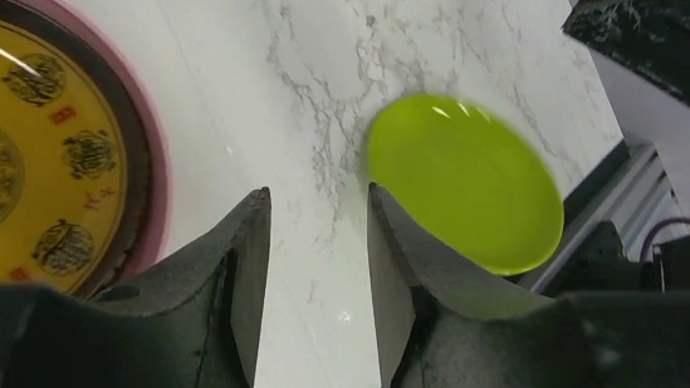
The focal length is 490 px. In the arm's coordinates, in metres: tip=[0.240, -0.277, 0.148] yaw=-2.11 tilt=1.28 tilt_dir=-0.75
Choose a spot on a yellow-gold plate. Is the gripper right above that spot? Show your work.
Yellow-gold plate: pixel (32, 152)
Going straight down, the gripper lands at: (169, 245)
Offset right in the image ≈ -0.071 m
Offset up in the image ≈ 0.032 m
Image right, in the arm's axes = (cos(yaw), sin(yaw)) = (cos(-2.11), sin(-2.11)) = (-0.513, -0.858)
Image up, in the arm's axes = (-sin(yaw), cos(yaw)) = (0.858, -0.513)
Move = offset right × image right + offset up × image up = -0.071 × (-0.513, -0.858) + 0.032 × (0.858, -0.513) = (0.064, 0.045) m
New position = tip + move = (0.240, -0.277) + (0.064, 0.045) = (0.304, -0.232) m
Length of the move = √(0.064² + 0.045²) = 0.078 m
Lined up (within 0.02 m)? 0.078 ≥ 0.02, so no
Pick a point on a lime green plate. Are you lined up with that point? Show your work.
Lime green plate: pixel (464, 175)
Going straight down, the gripper lands at: (169, 245)
Offset right in the image ≈ 0.224 m
Offset up in the image ≈ 0.068 m
Image right, in the arm's axes = (cos(yaw), sin(yaw)) = (cos(-2.11), sin(-2.11)) = (-0.513, -0.858)
Image up, in the arm's axes = (-sin(yaw), cos(yaw)) = (0.858, -0.513)
Move = offset right × image right + offset up × image up = 0.224 × (-0.513, -0.858) + 0.068 × (0.858, -0.513) = (-0.057, -0.227) m
New position = tip + move = (0.240, -0.277) + (-0.057, -0.227) = (0.183, -0.504) m
Length of the move = √((-0.057)² + (-0.227)²) = 0.234 m
Lined up (within 0.02 m)? 0.234 ≥ 0.02, so no
